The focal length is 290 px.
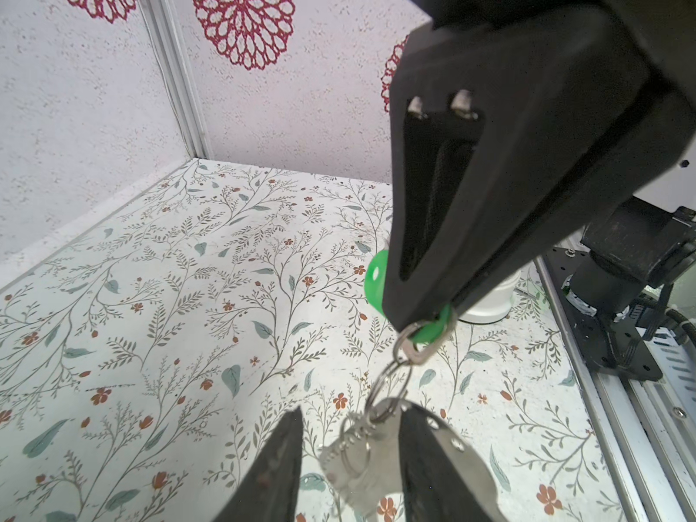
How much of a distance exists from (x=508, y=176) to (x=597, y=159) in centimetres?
2.1

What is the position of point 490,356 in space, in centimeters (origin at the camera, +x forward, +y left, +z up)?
(32.8, -16.0, -10.0)

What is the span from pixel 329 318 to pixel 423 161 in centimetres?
28.8

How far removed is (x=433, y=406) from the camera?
0.287 m

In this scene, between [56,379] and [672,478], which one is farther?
[56,379]

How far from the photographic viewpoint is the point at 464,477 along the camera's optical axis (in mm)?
98

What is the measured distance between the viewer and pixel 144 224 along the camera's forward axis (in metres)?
0.499

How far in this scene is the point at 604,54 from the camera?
4.8cm

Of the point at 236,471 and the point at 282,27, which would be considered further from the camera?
the point at 282,27

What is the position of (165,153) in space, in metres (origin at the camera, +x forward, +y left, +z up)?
(0.658, 0.410, 0.227)

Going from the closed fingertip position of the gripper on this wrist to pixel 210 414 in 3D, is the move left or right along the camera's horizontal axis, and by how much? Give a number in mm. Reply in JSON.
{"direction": "left", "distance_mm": 131}

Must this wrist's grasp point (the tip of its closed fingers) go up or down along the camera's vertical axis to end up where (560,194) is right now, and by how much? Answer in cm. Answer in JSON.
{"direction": "up", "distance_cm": 6.5}

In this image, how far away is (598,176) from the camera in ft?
0.207

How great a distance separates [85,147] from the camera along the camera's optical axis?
1.644ft

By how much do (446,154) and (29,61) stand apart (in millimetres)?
621

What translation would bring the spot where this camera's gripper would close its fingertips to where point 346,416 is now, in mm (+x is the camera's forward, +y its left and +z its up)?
(186, 2, -89)

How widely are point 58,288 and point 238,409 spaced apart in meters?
0.318

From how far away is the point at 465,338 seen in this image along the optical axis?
34.5 cm

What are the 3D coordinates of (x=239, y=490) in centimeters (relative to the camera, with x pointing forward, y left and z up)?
(6.5, 2.4, -4.7)

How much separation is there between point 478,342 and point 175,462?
321 millimetres

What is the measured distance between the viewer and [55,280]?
1.324 feet

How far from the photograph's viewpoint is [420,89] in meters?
0.083

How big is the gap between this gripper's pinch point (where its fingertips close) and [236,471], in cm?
21.4

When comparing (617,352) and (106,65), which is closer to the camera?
(617,352)

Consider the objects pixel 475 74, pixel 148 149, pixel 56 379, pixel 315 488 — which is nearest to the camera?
pixel 475 74

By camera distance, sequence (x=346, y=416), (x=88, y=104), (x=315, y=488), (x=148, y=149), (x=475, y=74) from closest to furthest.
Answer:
(x=475, y=74)
(x=315, y=488)
(x=346, y=416)
(x=88, y=104)
(x=148, y=149)

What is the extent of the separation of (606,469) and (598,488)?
0.020m
